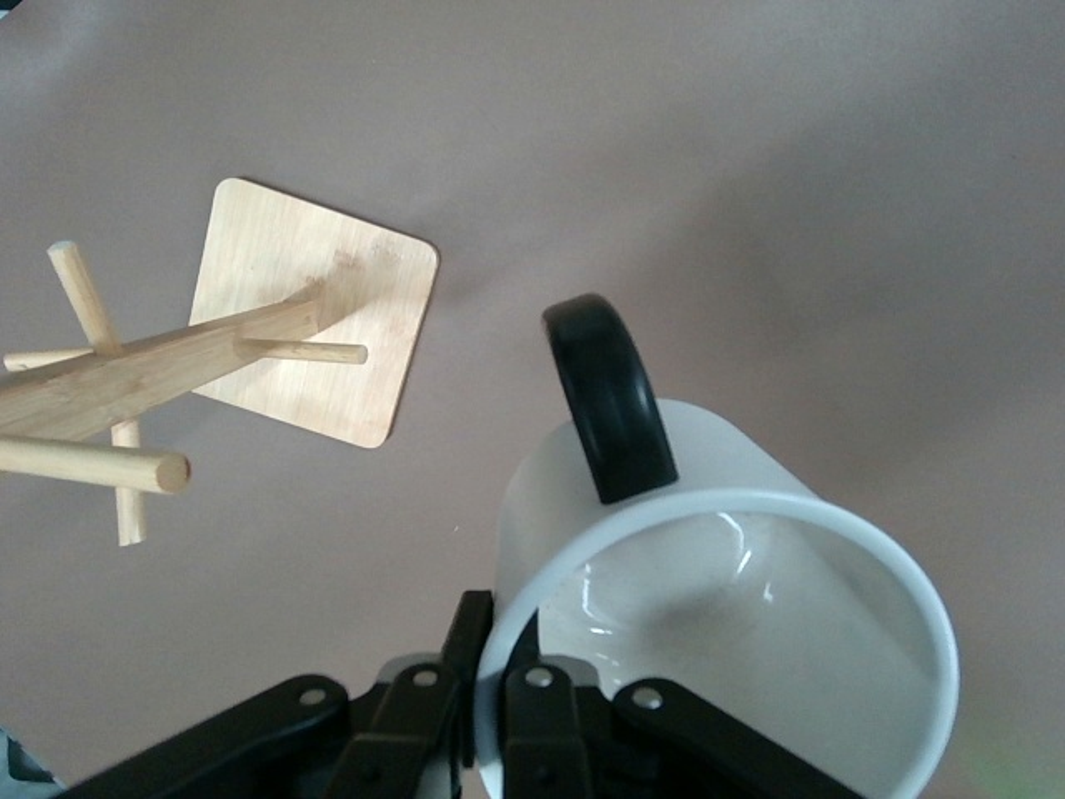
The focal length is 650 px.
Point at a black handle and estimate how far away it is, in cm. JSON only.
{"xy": [596, 358], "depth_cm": 11.4}
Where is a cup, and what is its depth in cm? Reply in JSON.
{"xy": [683, 561], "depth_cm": 20.3}
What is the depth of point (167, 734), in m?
0.576
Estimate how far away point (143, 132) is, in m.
0.446
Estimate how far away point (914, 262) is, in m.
0.461
